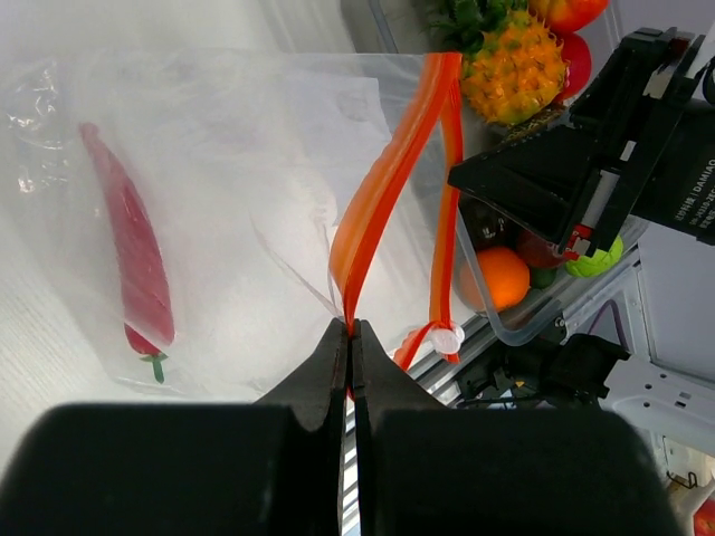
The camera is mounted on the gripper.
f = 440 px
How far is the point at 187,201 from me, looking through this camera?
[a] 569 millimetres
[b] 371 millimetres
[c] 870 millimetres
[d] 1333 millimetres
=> [b] 371 millimetres
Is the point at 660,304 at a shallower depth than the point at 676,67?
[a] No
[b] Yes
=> [a] No
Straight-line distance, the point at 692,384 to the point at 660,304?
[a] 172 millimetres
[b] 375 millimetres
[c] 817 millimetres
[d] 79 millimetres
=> [b] 375 millimetres
